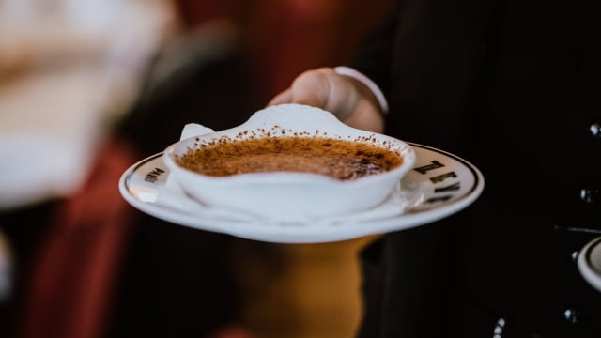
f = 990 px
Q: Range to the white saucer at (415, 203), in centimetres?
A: 55.3 cm.
